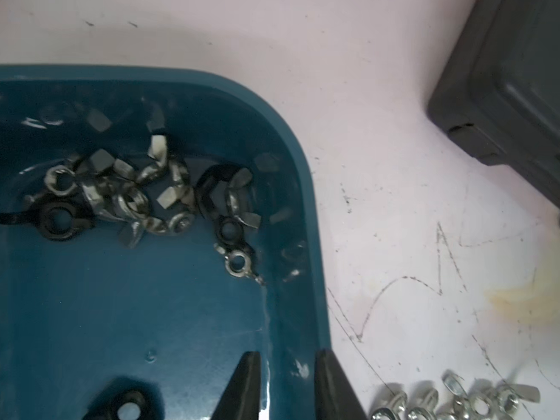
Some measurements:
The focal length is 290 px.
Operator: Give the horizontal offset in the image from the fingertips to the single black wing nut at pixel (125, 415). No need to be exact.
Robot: Left 9 cm
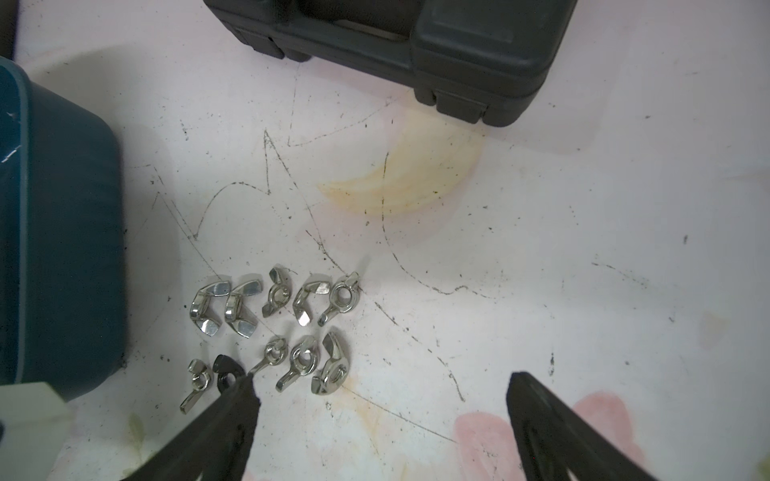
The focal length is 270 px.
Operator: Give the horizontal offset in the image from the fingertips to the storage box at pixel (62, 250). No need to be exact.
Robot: Left 22 cm
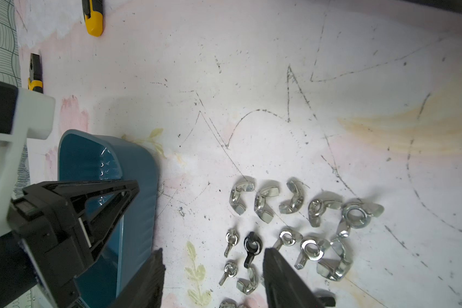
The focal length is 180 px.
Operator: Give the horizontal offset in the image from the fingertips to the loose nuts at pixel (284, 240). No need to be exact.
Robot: Right 7 cm
